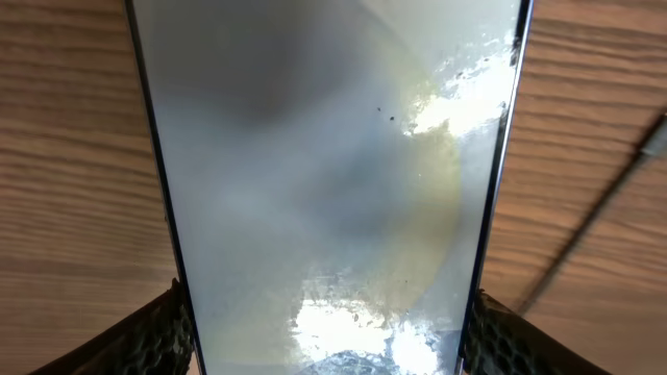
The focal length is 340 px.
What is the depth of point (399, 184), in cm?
7.3
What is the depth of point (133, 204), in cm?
15.5
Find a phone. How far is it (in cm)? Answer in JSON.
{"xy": [329, 103], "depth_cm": 6.8}
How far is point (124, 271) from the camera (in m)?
0.174
